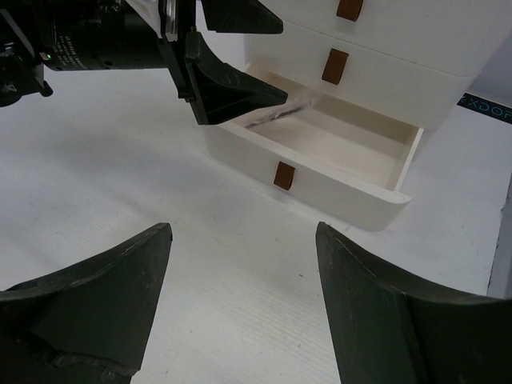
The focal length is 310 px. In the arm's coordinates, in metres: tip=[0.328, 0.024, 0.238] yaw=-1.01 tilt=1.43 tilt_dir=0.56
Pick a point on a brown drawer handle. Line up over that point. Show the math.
Brown drawer handle: pixel (334, 67)
Where the gripper would land: (250, 318)
Offset right in the picture ≈ 0.093 m
Offset up in the picture ≈ 0.243 m
Picture right, in the arm's axes = (cos(yaw), sin(yaw)) = (cos(-1.01), sin(-1.01)) = (0.532, -0.847)
Picture up, in the arm's axes = (-sin(yaw), cos(yaw)) = (0.847, 0.532)
Move = offset right × picture right + offset up × picture up = 0.093 × (0.532, -0.847) + 0.243 × (0.847, 0.532) = (0.255, 0.051) m
New position = tip + move = (0.328, 0.024) + (0.255, 0.051) = (0.583, 0.075) m
Length of the move = √(0.255² + 0.051²) = 0.260 m
Lined up already (within 0.02 m)? 0.260 ≥ 0.02, so no
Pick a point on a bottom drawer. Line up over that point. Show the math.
Bottom drawer: pixel (349, 152)
Where the gripper would land: (250, 318)
Offset right in the picture ≈ 0.135 m
Offset up in the picture ≈ 0.216 m
Picture right, in the arm's axes = (cos(yaw), sin(yaw)) = (cos(-1.01), sin(-1.01)) = (0.532, -0.847)
Picture up, in the arm's axes = (-sin(yaw), cos(yaw)) = (0.847, 0.532)
Move = offset right × picture right + offset up × picture up = 0.135 × (0.532, -0.847) + 0.216 × (0.847, 0.532) = (0.255, 0.001) m
New position = tip + move = (0.328, 0.024) + (0.255, 0.001) = (0.583, 0.025) m
Length of the move = √(0.255² + 0.001²) = 0.255 m
Lined up already (within 0.02 m)? 0.255 ≥ 0.02, so no
